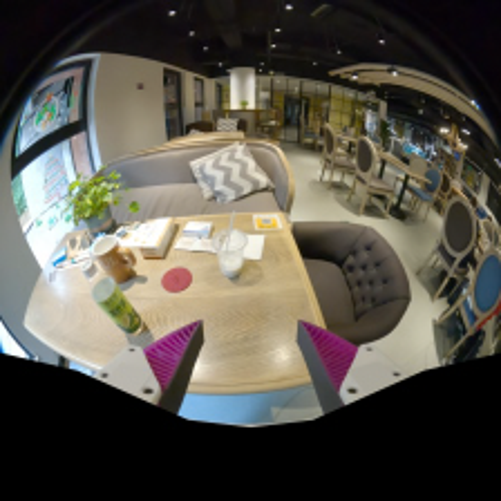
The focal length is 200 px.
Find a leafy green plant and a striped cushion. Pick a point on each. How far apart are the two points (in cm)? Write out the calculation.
Leafy green plant: at (90, 197), depth ≈ 51.8 cm
Striped cushion: at (235, 175), depth ≈ 125.7 cm
Gap across the image ≈ 58.5 cm
Depth gap = 125.7 − 51.8 = 73.9 cm
Total distance = √(gap across the image² + depth gap²) = √(58.5² + 73.9²) = 94.3 cm
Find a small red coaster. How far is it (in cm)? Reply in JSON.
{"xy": [175, 278], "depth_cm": 51.1}
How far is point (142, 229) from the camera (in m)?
0.689
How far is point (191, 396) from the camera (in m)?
0.290
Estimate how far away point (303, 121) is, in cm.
474.7
